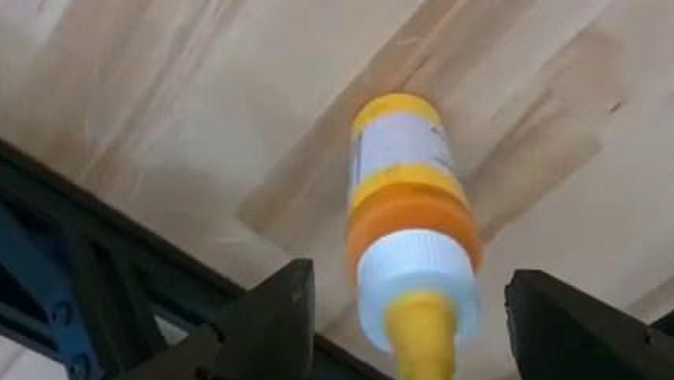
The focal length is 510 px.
Question: Give me the depth of point (350, 37). (Unit: inches)
Answer: 6.9

Question: In this photo, does point (361, 177) lie less than 4.4 in from the point the shot was taken from? Yes or no?
Answer: no

Question: Let me know the depth of point (49, 303). (Unit: inches)
Answer: 7.1

Question: What's the distance between point (337, 147) and point (202, 139) (inches)?
Answer: 2.0

Question: Which one is more distant from the lens: point (337, 147) or point (205, 331)?
Answer: point (337, 147)

Question: Range to point (540, 73) (inches)?
Answer: 7.0

